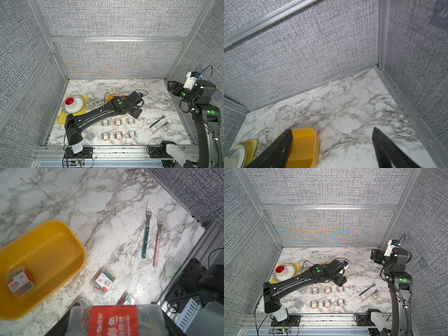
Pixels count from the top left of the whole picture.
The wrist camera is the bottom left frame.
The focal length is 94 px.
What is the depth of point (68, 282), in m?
0.296
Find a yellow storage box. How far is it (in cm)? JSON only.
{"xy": [58, 249], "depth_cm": 30.3}
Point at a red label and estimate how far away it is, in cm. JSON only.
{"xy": [113, 319], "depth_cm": 5.7}
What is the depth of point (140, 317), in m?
0.062
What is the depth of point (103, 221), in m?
0.343
